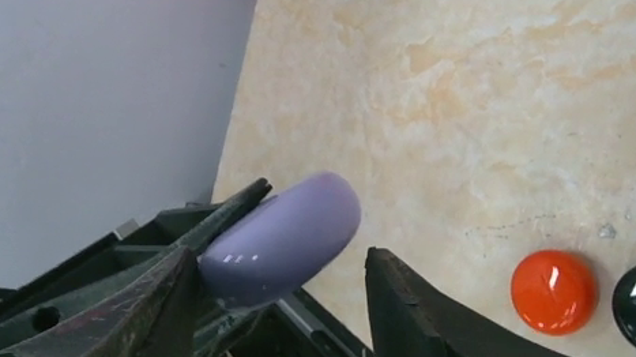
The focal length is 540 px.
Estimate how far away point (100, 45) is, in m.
0.679
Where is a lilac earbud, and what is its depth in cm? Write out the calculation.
Position in the image: (286, 240)
Edges: (215, 296), (351, 190)
Size in pixels = √((351 - 215)² + (296 - 190)²) = 172 px
True size ≈ 4.4 cm
Depth = focal length · true size / size in pixels = 540 · 4.4 / 172 = 13.8 cm
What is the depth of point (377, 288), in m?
0.119
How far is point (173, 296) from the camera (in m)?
0.110
